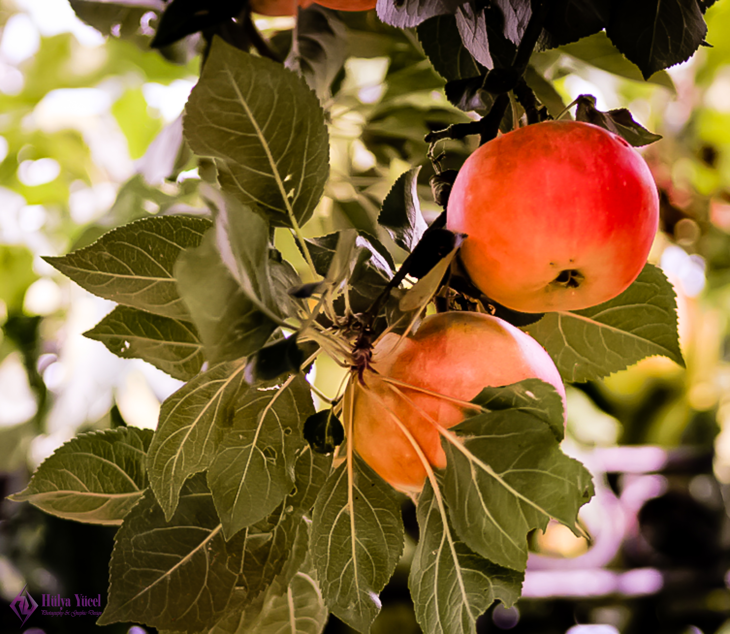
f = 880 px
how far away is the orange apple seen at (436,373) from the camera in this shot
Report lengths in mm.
~310 mm

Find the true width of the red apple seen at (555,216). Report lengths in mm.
~71 mm

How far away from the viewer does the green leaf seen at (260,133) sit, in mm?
~289 mm

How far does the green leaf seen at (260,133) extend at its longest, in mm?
~65 mm

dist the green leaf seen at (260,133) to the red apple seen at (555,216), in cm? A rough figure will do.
~10 cm

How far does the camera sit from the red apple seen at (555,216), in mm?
~289 mm

